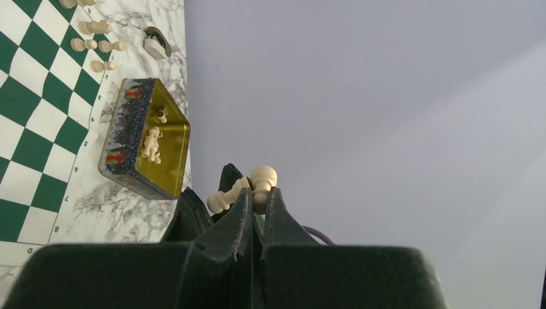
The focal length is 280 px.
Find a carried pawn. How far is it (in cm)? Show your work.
Location: (99, 65)
Edges: (91, 66), (115, 66)
Apparent size = 115 - 91 = 24 px
Real size ≈ 3.2 cm
Depth = focal length * real size / apparent size = 280 * 3.2 / 24 = 37.3 cm
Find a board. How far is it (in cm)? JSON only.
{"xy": [53, 91], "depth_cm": 31.9}
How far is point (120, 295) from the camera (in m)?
0.030
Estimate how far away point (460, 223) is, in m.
0.740
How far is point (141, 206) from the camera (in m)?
0.509
